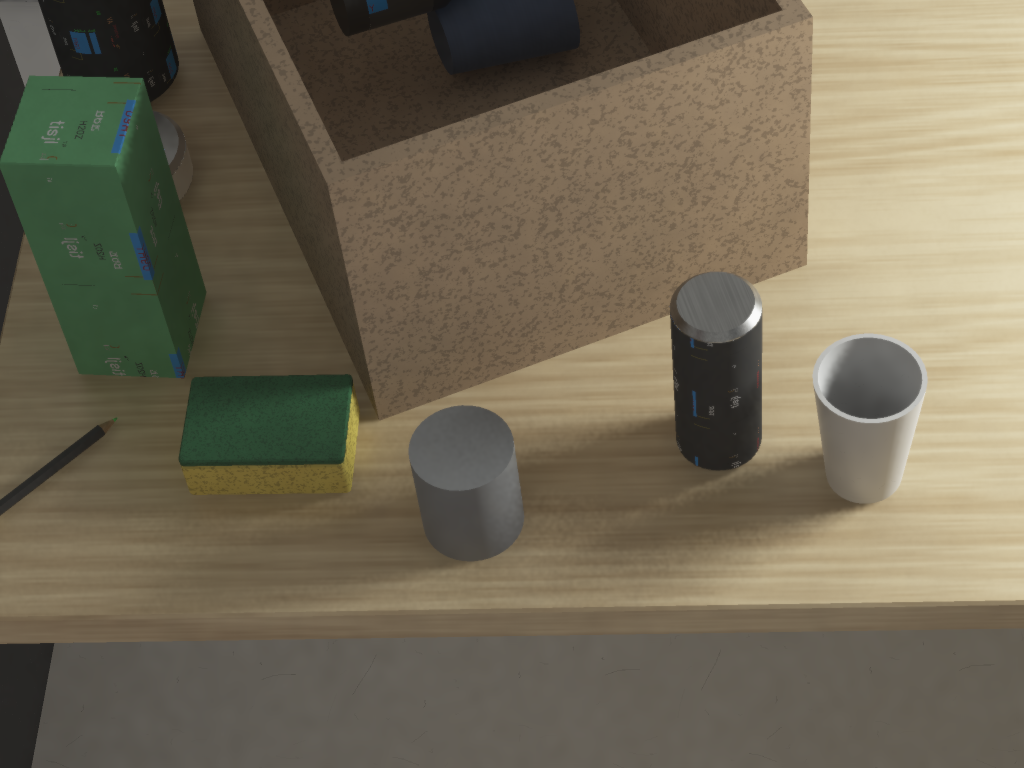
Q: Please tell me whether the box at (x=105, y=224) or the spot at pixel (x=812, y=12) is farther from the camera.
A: The spot at pixel (x=812, y=12).
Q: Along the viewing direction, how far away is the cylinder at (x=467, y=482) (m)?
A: 1.31 meters.
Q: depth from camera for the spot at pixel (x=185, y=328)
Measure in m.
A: 1.47 meters.
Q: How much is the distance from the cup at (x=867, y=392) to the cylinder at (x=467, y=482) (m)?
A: 0.25 meters.
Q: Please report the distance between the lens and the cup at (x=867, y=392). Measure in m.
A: 1.36 meters.
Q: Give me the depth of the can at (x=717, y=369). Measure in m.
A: 1.31 meters.
